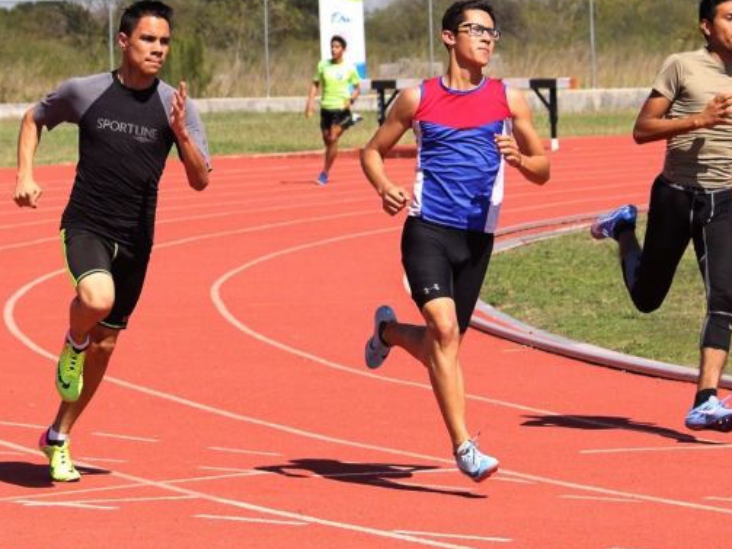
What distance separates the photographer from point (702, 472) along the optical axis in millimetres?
9230

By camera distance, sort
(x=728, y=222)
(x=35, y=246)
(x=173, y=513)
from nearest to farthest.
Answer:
1. (x=173, y=513)
2. (x=728, y=222)
3. (x=35, y=246)

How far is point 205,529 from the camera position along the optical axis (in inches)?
317

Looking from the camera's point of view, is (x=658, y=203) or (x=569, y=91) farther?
(x=569, y=91)

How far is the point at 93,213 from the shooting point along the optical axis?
8.97m

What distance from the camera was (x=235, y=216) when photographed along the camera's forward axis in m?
22.7

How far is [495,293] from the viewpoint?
1587 cm

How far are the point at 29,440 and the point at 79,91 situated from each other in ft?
6.61

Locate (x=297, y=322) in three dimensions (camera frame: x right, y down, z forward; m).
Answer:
(-0.46, 0.32, 14.64)

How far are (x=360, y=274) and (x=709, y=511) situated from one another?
30.5 ft

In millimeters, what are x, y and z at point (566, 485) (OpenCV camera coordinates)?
(813, 855, 8980)

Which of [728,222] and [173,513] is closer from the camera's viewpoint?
[173,513]

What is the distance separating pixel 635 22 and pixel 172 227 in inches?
1311

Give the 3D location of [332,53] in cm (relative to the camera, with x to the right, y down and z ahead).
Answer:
(-40, -264, 2618)

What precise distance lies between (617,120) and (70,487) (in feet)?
107

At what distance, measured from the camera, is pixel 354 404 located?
11.3 meters

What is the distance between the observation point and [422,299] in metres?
8.97

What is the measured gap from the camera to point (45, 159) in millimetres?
31812

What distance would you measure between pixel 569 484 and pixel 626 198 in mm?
15859

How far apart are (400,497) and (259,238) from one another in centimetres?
1193

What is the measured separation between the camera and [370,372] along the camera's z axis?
1242cm

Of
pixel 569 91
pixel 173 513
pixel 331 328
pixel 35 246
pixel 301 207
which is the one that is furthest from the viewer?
pixel 569 91

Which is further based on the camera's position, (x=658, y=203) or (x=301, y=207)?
(x=301, y=207)
